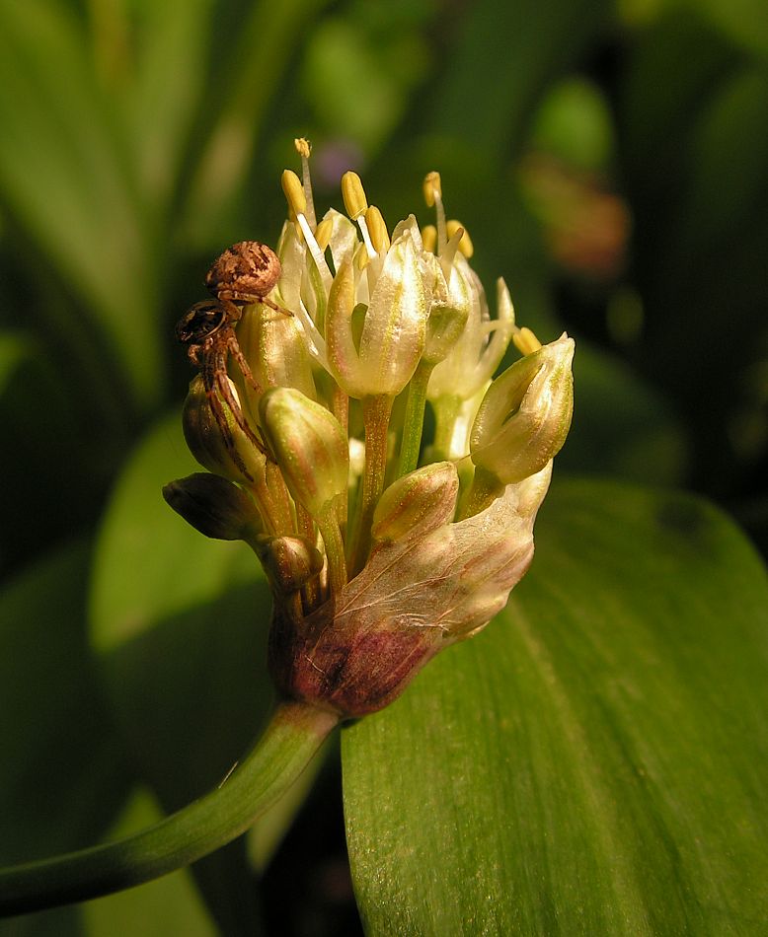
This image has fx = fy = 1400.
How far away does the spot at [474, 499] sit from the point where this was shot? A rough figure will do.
about 6 cm
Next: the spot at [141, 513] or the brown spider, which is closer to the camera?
the brown spider
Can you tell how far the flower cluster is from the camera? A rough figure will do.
about 6 cm
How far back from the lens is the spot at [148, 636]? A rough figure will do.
about 7 cm
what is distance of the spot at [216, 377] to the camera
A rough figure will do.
about 6 cm
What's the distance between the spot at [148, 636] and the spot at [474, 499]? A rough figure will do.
about 2 cm
